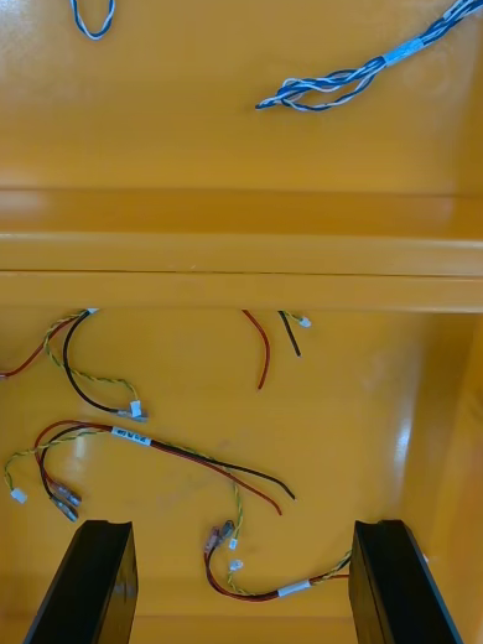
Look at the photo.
[request] Let me know the depth of the spot at (185, 320). (in centimeters) Round it. Write numbers in words.
[reply] Twenty-six centimetres
[request] What's the camera depth reading for the spot at (124, 274) (centimeters)? Round it. Write numbers in words.
[reply] Nineteen centimetres
[request] quick check: the spot at (476, 637) or the spot at (120, 98) closer to cam?
[reply] The spot at (120, 98)
[request] Okay, the spot at (250, 414) versus the spot at (183, 140): which one's closer to the camera?
[reply] The spot at (183, 140)
[request] From this vantage point, how far off is the spot at (123, 416) (centimeters)? Round it. Write numbers in words.
[reply] Twenty-nine centimetres
